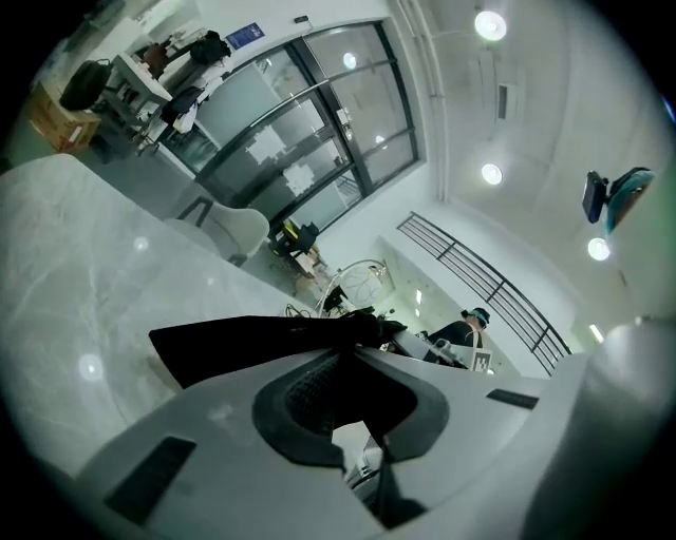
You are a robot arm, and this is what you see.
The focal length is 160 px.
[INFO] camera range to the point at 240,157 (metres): 2.01
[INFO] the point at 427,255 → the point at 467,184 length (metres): 2.25
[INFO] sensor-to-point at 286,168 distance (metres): 2.50
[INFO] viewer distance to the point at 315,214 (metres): 3.44
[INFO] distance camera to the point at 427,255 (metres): 3.62
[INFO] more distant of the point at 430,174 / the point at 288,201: point at 430,174
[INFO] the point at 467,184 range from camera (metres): 3.21
